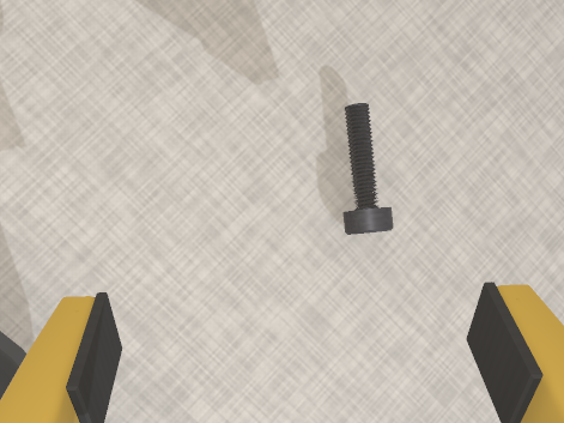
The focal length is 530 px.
**Question:** Is the bolt seen at (363, 176) leftward or rightward of the gripper?
**Answer:** right

**Question:** The spot at (363, 213), left of the hand or right of it?
**Answer:** right

**Question:** tcp to the bolt seen at (363, 176) along the approach axis, how far
Round it.
**Answer:** 6 centimetres

**Question:** What's the along-axis gap between the gripper tips and the spot at (363, 213)? Round it.
**Answer:** 5 centimetres

